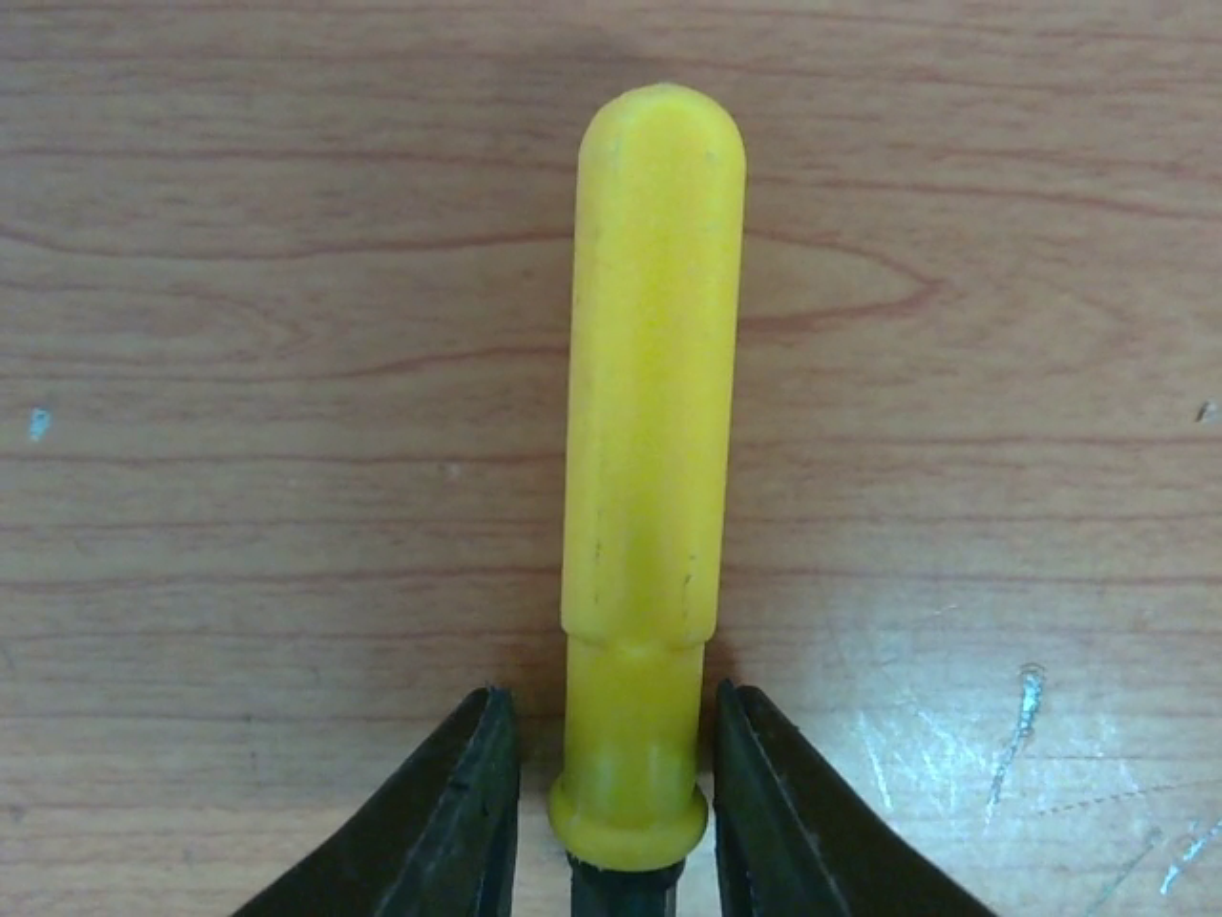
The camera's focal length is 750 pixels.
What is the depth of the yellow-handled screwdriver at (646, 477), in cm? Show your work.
True size ≈ 8.1 cm
Edge pixels: (626, 874), (666, 84)
Size in pixels = √((666 - 626)² + (874 - 84)²) = 791 px
Distance from the camera = focal length × true size / size in pixels = 750 × 8.1 / 791 = 7.7 cm
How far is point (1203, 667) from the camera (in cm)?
9.4
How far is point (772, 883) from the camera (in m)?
0.07
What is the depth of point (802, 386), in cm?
8.9
